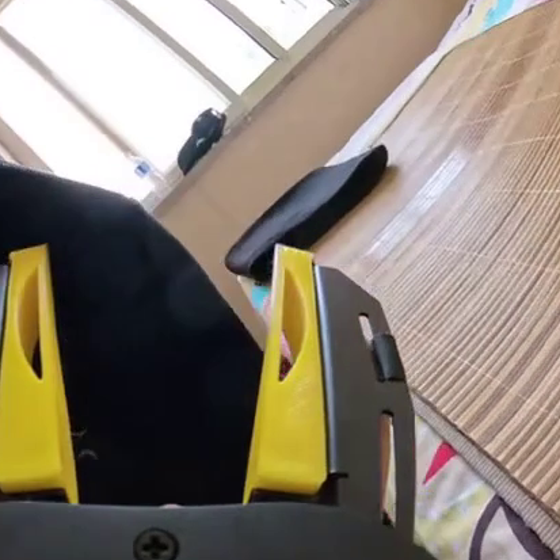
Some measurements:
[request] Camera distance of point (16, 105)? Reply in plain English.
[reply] About 1.61 meters from the camera.
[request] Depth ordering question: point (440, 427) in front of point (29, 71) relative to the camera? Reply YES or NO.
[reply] YES.
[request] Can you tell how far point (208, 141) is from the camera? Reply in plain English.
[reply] About 1.73 meters.
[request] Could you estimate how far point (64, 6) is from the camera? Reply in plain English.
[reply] Close to 1.53 meters.
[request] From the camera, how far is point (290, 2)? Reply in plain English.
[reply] Somewhere near 1.77 meters.
